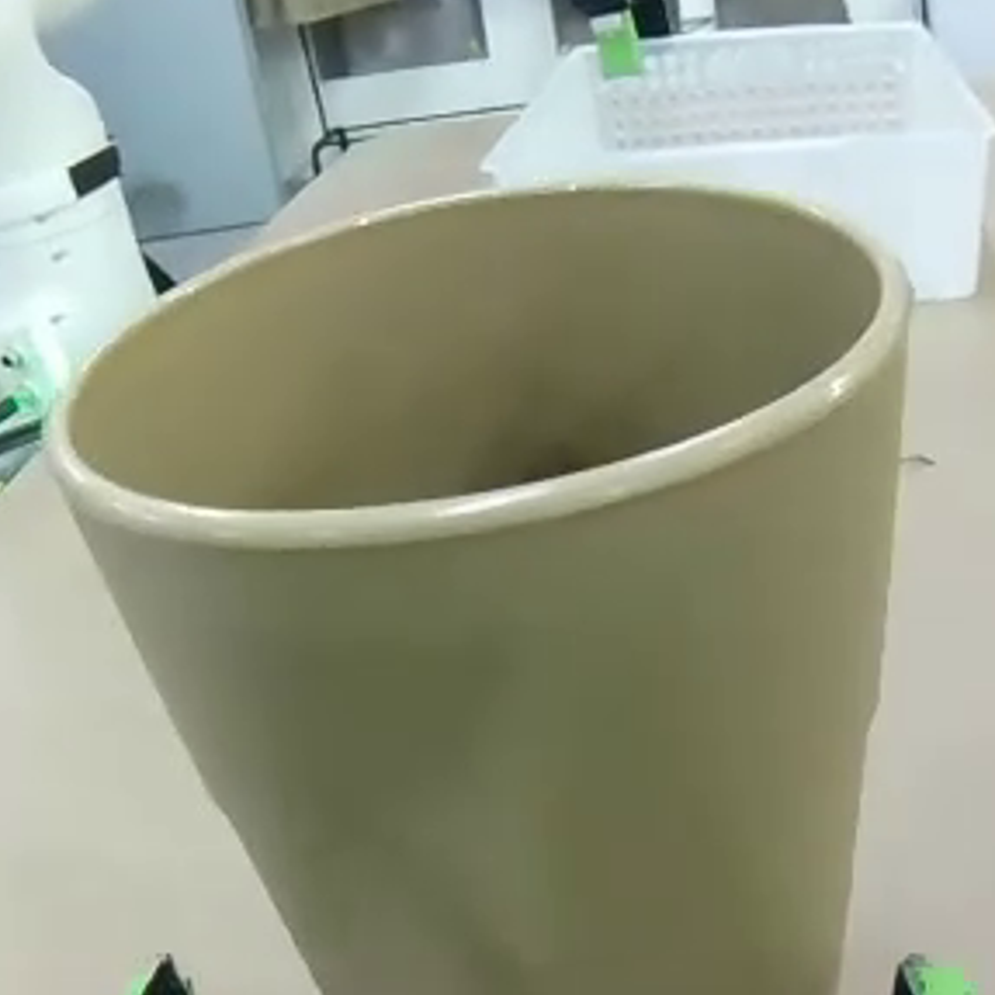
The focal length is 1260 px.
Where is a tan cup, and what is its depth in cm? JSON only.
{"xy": [487, 504], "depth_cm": 8.7}
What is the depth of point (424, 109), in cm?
411.7
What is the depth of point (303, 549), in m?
0.089
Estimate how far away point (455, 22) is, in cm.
391.7
